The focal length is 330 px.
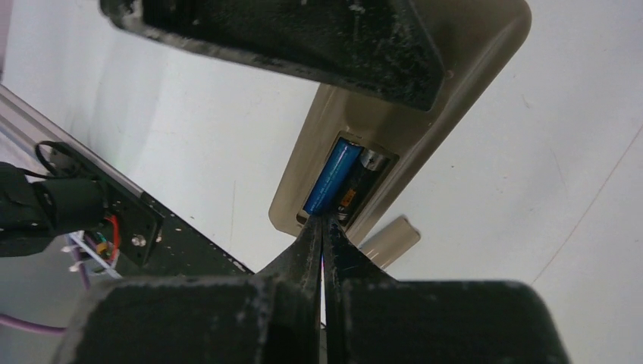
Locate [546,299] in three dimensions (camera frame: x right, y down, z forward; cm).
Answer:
(16.0, 8.3, 23.2)

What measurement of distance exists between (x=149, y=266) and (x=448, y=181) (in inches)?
13.53

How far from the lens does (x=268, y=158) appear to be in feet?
1.006

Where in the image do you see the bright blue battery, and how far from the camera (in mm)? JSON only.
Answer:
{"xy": [331, 177], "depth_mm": 125}

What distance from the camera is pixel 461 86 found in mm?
94

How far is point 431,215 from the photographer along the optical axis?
0.839 ft

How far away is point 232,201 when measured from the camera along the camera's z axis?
12.94 inches

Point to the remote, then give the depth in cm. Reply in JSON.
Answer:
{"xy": [485, 68], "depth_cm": 9.1}

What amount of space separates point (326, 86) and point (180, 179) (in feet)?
0.954

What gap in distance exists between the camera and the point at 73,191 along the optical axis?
0.353m

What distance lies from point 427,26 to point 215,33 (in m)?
0.056

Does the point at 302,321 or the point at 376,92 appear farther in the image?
the point at 376,92

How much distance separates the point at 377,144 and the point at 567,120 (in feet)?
0.586

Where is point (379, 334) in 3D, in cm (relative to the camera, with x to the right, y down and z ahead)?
(0.5, 1.4, 3.1)

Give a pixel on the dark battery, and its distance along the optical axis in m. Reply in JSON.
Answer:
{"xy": [368, 176], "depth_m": 0.123}

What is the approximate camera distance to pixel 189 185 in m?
0.348

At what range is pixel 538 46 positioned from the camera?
21.6cm

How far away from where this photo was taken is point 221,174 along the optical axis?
0.330 meters

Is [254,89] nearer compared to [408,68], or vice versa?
[408,68]

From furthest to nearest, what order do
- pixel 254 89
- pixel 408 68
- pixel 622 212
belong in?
pixel 254 89
pixel 622 212
pixel 408 68
